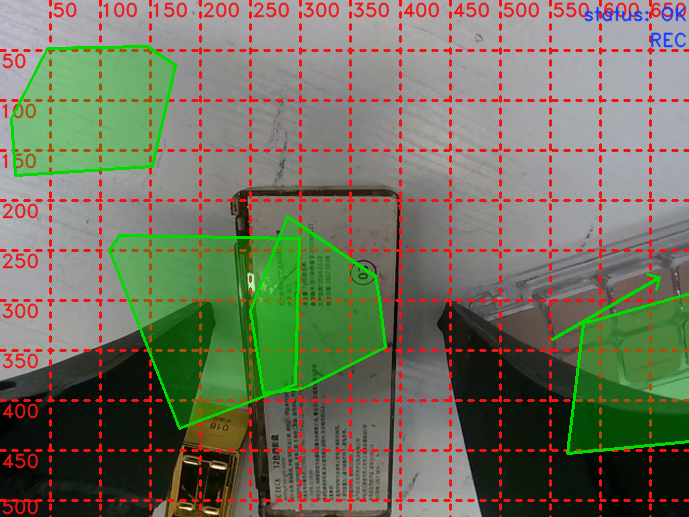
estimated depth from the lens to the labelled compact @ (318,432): 152 mm
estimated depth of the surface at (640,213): 138 mm
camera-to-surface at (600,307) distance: 141 mm
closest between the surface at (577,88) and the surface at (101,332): The surface at (577,88)
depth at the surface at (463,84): 127 mm
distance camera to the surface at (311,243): 130 mm
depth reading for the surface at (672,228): 140 mm
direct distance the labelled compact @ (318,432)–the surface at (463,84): 126 mm
